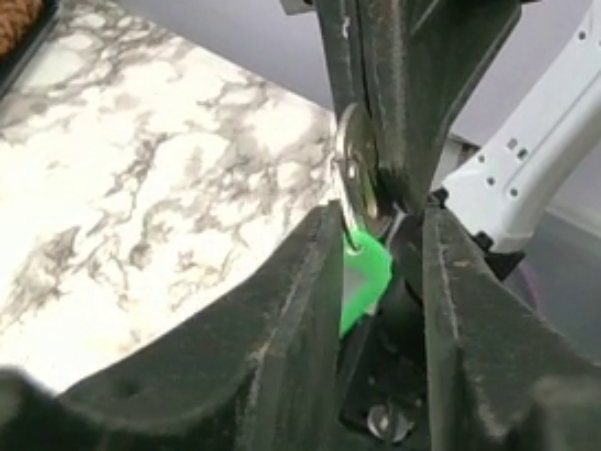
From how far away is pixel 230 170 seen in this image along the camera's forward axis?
793 mm

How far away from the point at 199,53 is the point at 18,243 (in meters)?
0.325

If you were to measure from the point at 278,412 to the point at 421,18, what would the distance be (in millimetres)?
122

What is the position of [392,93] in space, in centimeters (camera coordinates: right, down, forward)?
(1.8, -2.6, 17.0)

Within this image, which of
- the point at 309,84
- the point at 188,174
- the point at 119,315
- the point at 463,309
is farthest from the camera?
the point at 309,84

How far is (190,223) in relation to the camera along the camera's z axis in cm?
73.0

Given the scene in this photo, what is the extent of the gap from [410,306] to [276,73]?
0.389 meters

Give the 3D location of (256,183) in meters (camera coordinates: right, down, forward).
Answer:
(-0.038, -0.039, 0.792)

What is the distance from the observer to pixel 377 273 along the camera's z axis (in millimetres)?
162

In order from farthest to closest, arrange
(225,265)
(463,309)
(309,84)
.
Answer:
(309,84), (225,265), (463,309)

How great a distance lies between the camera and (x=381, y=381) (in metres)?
0.664

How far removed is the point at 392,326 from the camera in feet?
2.188

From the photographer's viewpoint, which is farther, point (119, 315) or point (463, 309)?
point (119, 315)

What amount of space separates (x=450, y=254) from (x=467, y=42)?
99mm

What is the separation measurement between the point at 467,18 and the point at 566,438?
0.613 feet

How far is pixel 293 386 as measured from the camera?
0.088m

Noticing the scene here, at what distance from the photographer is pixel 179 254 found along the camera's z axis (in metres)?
0.704

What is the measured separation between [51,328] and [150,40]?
0.373m

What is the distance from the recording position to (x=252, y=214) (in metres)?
0.762

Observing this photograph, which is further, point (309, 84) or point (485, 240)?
point (309, 84)

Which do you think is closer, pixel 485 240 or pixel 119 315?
pixel 485 240

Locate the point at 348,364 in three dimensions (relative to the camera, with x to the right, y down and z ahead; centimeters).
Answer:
(3.8, 10.4, 67.0)

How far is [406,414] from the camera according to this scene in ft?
2.136
